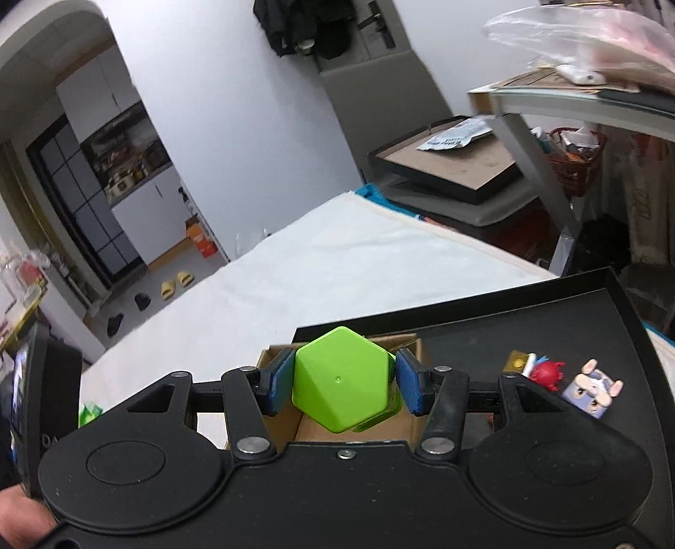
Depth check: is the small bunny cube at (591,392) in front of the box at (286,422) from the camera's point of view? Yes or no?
yes
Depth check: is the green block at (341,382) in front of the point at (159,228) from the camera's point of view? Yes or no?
yes
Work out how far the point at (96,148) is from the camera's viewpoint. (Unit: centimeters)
211.4 centimeters
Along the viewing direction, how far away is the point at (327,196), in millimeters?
1748 millimeters
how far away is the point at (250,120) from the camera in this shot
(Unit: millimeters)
1398 millimeters
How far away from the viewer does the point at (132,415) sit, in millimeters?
57 millimeters
